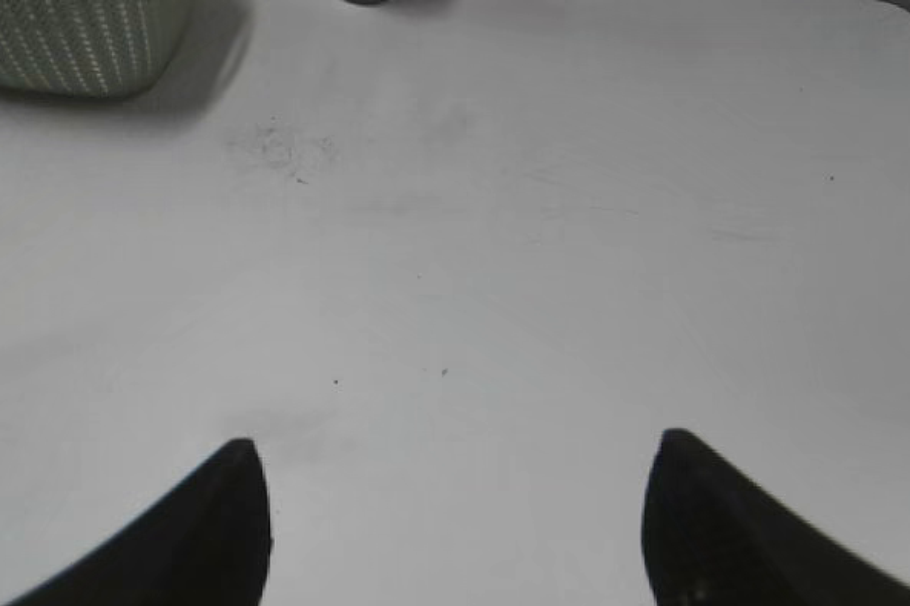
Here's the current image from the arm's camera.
Under 90 cm from my fingertips to the sage-green basket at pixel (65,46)?
A. No
B. Yes
B
